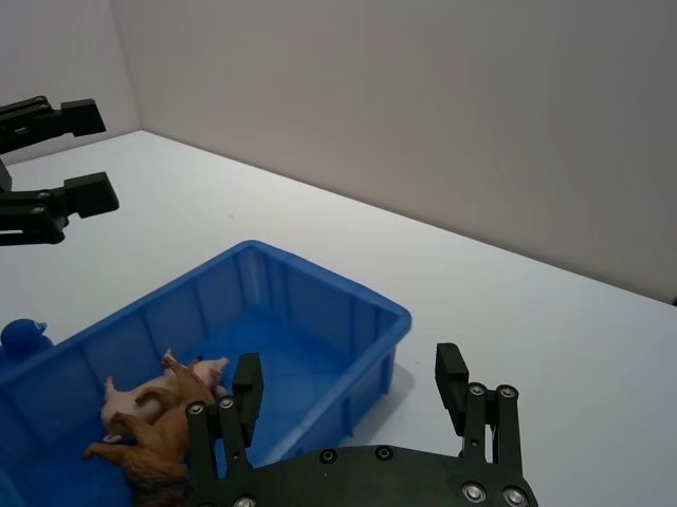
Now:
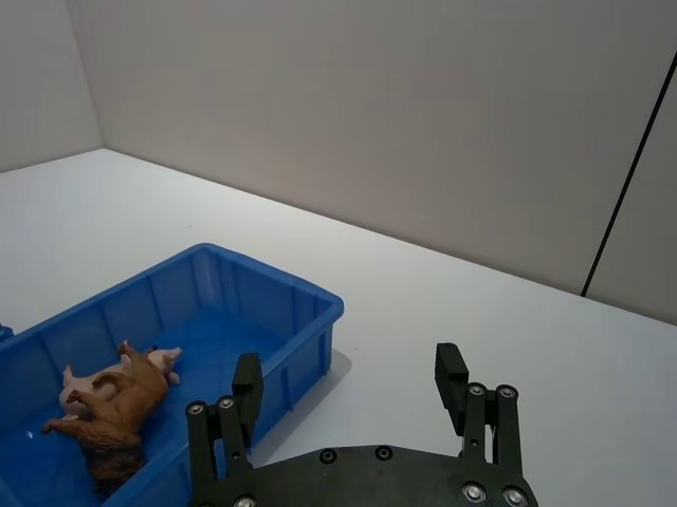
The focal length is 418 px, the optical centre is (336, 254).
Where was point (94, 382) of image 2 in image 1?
[137, 399]
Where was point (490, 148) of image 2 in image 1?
[574, 134]
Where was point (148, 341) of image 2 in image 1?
[192, 347]
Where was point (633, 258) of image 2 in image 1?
out of view
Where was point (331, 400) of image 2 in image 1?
[394, 424]
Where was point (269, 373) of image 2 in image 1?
[333, 403]
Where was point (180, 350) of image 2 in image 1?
[226, 360]
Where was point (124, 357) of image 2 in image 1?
[168, 371]
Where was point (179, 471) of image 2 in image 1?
out of view
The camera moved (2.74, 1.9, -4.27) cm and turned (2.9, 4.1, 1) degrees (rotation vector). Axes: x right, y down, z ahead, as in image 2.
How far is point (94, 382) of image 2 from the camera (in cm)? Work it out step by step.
Same point in image 1: (137, 399)
Lens distortion: small
With the camera's turn undone = (137, 399) rotated by (-2.9, -4.1, -1) degrees = (97, 433)
Parallax in y = 433 − 382 = 51 px
Pixels from centre = 433 − 254 = 179 px
Depth = (focal length × move down − pixels from centre × move ahead) / parallax = (418 × 1.9 − 179 × (-4.27)) / 51 = (794.2 − (-764.33)) / 51 = 1558.53 / 51 = 30.6 cm
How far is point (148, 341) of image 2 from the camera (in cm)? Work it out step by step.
Same point in image 1: (192, 347)
Lens distortion: small
With the camera's turn undone = (192, 347) rotated by (-2.9, -4.1, -1) degrees = (157, 375)
Parallax in y = 375 − 341 = 34 px
Pixels from centre = 375 − 254 = 121 px
Depth = (focal length × move down − pixels from centre × move ahead) / parallax = (418 × 1.9 − 121 × (-4.27)) / 34 = (794.2 − (-516.67)) / 34 = 1310.87 / 34 = 38.6 cm
